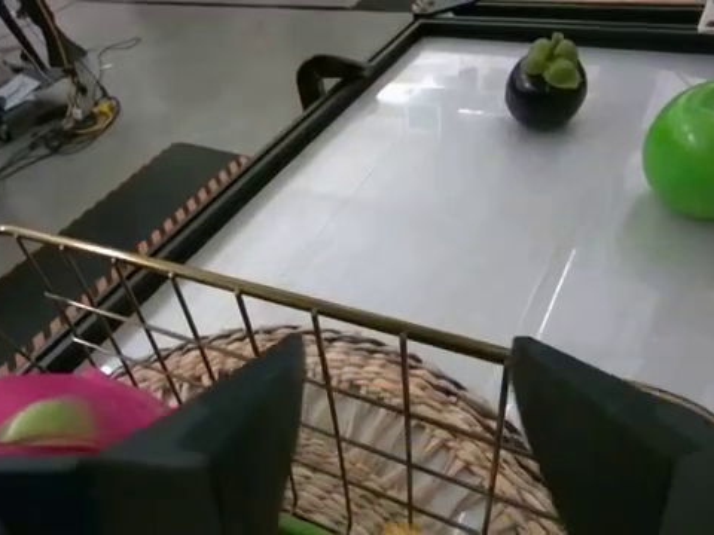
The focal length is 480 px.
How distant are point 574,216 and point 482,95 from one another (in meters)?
0.179

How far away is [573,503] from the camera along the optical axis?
0.079 metres

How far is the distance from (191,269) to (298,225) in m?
0.210

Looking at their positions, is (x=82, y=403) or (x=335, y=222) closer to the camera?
(x=82, y=403)

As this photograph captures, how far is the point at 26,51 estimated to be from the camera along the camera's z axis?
9.164 feet

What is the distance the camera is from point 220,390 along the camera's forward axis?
77 mm

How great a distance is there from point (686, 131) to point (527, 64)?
14.1 centimetres

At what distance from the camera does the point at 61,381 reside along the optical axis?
0.576 feet

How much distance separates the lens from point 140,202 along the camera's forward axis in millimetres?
1893

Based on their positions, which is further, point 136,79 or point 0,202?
point 136,79

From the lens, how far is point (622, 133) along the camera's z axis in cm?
37.5

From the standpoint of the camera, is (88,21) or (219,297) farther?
(88,21)

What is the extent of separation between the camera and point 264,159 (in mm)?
420

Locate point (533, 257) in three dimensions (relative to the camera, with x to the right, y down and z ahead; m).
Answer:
(0.114, -0.006, 0.308)

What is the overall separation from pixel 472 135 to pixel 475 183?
0.063 m

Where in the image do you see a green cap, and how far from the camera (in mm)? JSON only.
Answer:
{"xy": [558, 66], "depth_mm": 356}

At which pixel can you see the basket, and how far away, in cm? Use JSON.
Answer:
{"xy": [377, 378], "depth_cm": 26.6}

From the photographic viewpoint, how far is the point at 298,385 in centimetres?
9.5

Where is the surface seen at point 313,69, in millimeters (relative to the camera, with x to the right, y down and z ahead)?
(-46, -208, 505)
